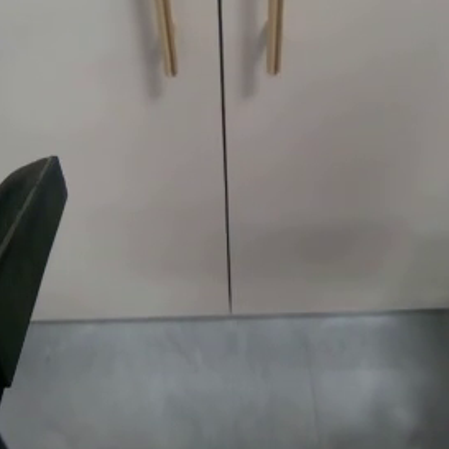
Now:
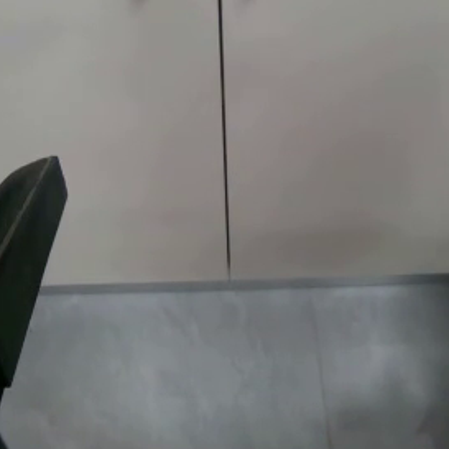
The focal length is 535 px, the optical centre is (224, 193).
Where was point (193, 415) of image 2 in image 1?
[197, 437]
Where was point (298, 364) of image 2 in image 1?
[293, 390]
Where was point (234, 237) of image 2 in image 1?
[235, 279]
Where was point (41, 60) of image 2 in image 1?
[69, 142]
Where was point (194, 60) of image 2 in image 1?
[201, 141]
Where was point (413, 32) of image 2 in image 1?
[390, 119]
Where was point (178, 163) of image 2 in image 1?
[185, 221]
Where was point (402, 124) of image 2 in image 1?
[383, 189]
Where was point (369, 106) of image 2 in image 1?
[353, 175]
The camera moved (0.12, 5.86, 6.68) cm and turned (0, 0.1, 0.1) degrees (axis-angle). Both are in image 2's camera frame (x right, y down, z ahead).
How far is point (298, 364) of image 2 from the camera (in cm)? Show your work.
Match in image 1: (293, 390)
Lens distortion: small
With the camera's turn undone = (293, 390) rotated by (0, -0.1, -0.1) degrees = (292, 390)
Parallax in y = 390 - 364 = 26 px
Pixels from centre = 390 - 193 = 197 px
Depth = (focal length * move down - pixels from centre * move ahead) / parallax = (535 * 5.86 - 197 * 6.68) / 26 = (3135.1 - 1315.96) / 26 = 1819.14 / 26 = 70.0 cm
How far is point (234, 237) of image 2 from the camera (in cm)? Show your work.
Match in image 1: (235, 279)
Lens distortion: small
With the camera's turn undone = (235, 279) rotated by (0, -0.1, -0.1) degrees = (234, 279)
Parallax in y = 279 - 237 = 42 px
Pixels from centre = 279 - 193 = 86 px
Depth = (focal length * move down - pixels from centre * move ahead) / parallax = (535 * 5.86 - 86 * 6.68) / 42 = (3135.1 - 574.48) / 42 = 2560.62 / 42 = 61.0 cm
